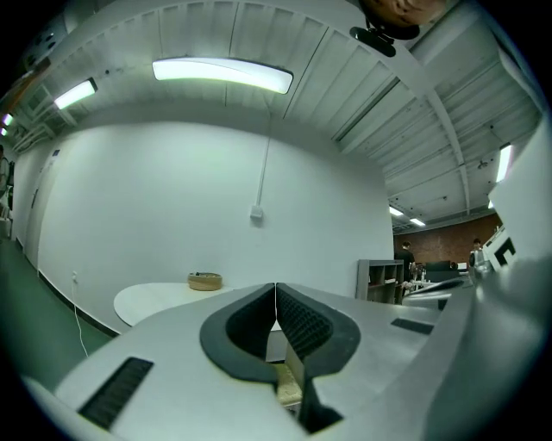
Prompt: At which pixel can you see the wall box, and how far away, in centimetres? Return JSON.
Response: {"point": [256, 214], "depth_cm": 98.5}

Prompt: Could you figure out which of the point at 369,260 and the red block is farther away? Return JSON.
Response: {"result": null}

